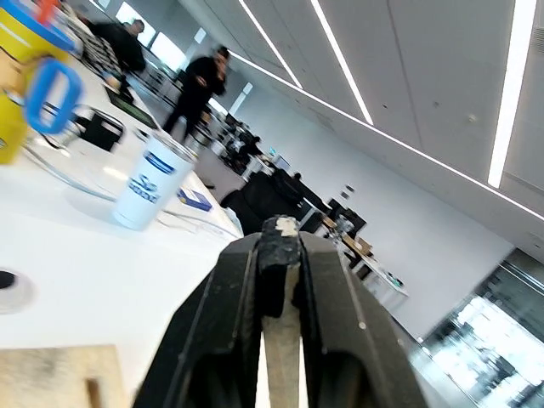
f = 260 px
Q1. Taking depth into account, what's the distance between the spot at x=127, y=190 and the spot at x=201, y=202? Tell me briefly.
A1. 33.6 cm

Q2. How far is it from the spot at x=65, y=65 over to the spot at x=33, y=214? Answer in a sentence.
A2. It comes to 20.5 cm.

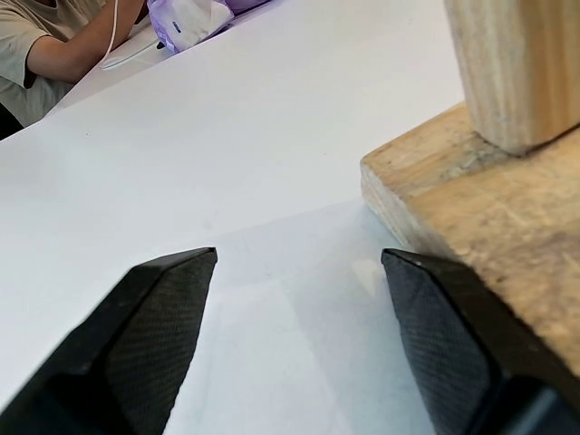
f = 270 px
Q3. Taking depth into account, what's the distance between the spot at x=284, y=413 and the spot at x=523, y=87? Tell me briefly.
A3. 10.8 cm

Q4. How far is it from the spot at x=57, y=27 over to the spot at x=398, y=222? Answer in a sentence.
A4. It comes to 107.1 cm.

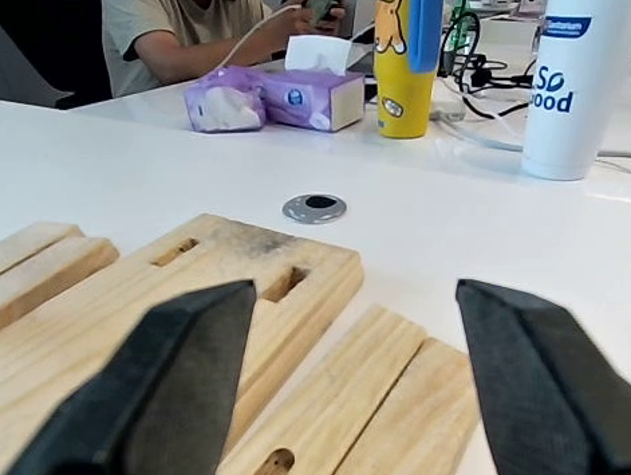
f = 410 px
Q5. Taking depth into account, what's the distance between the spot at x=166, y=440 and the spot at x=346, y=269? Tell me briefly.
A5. 18.7 cm

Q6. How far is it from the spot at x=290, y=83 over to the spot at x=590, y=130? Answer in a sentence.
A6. It comes to 38.0 cm.

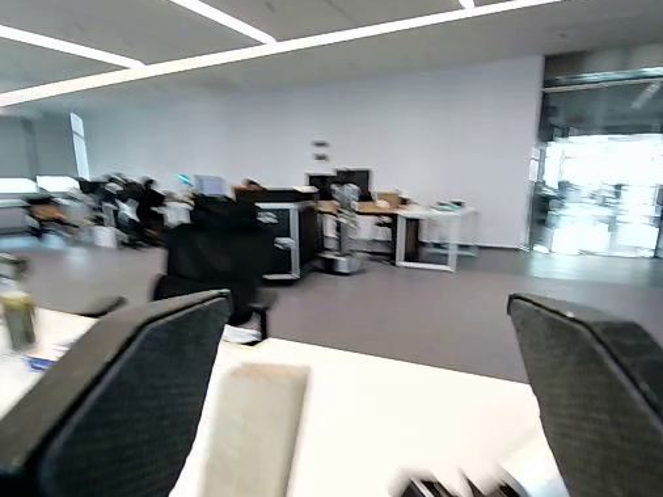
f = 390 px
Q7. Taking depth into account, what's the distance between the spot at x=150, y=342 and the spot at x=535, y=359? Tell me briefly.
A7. 7.4 cm

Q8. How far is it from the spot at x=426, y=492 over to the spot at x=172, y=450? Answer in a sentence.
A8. It comes to 27.6 cm.

